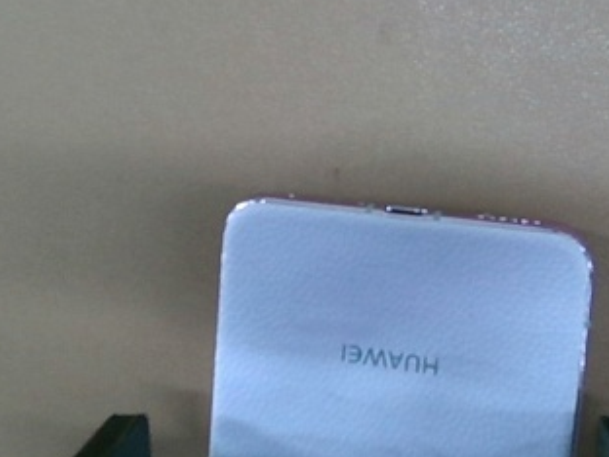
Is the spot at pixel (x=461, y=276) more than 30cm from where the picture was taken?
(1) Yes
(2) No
2

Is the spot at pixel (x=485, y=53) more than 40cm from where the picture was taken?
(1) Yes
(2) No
2

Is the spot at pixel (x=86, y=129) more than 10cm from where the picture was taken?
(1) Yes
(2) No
1

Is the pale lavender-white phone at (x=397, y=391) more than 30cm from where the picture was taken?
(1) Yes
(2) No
2

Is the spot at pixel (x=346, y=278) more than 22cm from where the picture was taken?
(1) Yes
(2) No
2

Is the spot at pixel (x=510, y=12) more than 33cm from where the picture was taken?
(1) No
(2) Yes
1

